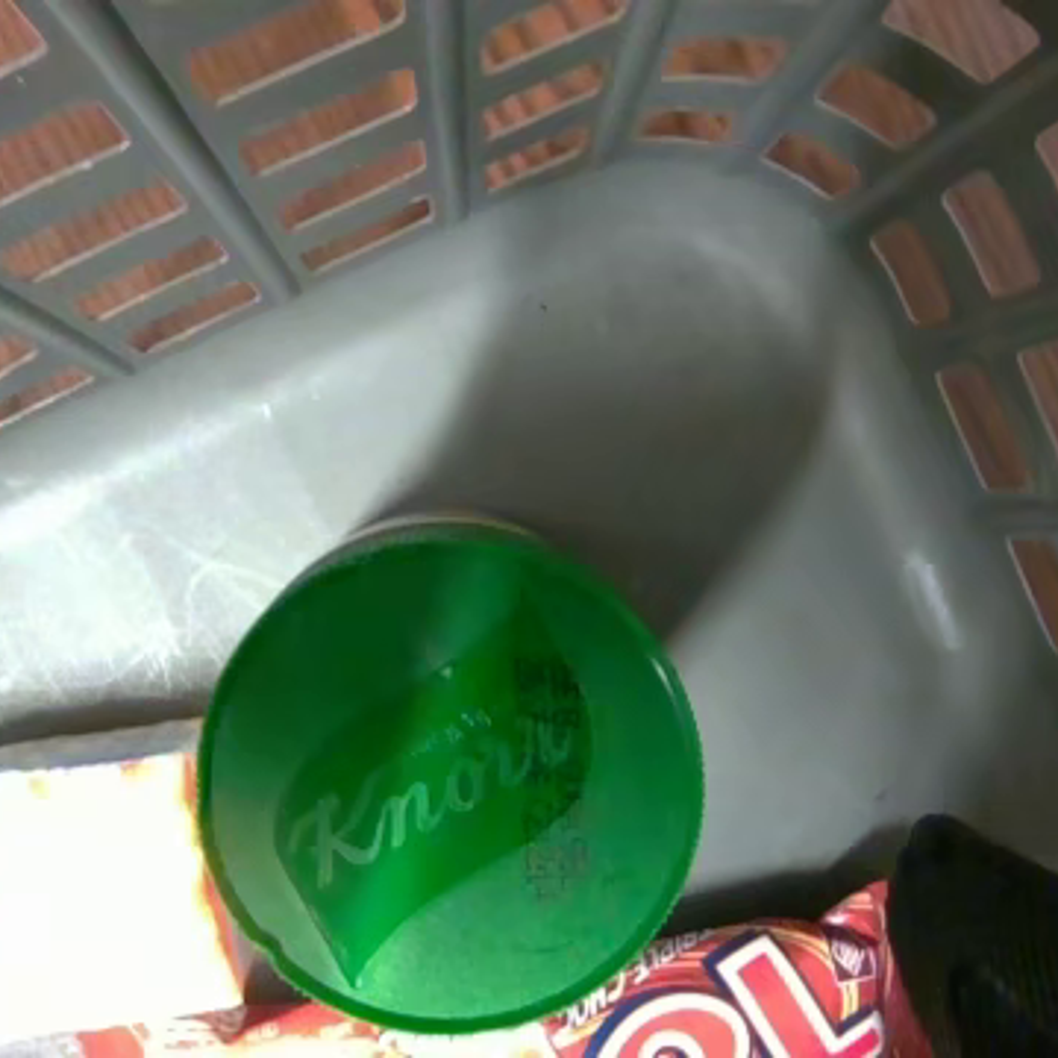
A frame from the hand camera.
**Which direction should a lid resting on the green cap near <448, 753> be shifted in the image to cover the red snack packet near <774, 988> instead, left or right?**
right

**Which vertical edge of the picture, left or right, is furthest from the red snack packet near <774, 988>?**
left

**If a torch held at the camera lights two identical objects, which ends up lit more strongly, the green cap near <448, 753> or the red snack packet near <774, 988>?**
the green cap

